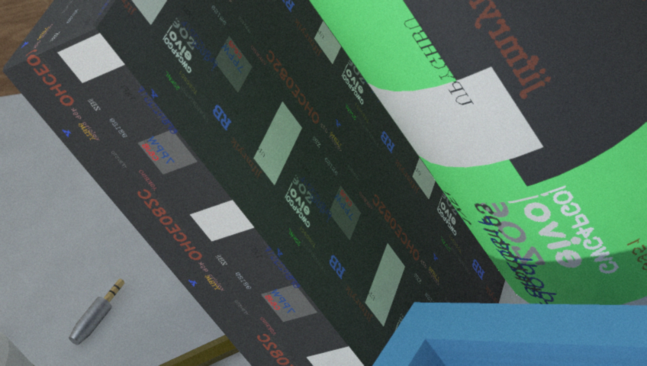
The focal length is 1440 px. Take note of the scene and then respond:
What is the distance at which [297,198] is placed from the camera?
41.1cm

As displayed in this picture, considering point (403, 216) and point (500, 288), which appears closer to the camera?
point (403, 216)

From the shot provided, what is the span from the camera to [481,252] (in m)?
0.490

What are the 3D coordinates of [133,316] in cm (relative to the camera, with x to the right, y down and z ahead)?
(-8.5, 6.0, 64.3)

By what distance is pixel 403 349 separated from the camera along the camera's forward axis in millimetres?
365

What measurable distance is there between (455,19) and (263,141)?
83 mm

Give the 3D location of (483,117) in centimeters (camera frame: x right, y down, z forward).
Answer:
(4.0, -1.6, 35.9)

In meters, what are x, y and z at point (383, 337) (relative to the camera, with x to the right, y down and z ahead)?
(0.018, 0.046, 0.427)

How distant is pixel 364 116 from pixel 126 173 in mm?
92

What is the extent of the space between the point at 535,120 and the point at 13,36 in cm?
267.8

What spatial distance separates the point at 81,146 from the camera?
1.279 feet

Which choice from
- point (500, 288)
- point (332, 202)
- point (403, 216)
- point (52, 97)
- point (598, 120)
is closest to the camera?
point (598, 120)

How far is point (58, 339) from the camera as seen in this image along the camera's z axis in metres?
0.668

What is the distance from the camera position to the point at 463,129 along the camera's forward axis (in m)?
0.364

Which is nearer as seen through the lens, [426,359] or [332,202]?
[426,359]

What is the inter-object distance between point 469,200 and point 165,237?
8.6cm

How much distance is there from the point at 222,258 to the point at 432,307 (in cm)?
6.5

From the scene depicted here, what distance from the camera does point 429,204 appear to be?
47.1cm

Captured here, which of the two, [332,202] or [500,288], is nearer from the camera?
[332,202]

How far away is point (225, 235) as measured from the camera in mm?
396

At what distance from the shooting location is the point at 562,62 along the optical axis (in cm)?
34.9

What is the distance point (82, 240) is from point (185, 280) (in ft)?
1.111

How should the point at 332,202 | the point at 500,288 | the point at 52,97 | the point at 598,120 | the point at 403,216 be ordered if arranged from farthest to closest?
the point at 500,288 > the point at 403,216 > the point at 332,202 > the point at 52,97 > the point at 598,120
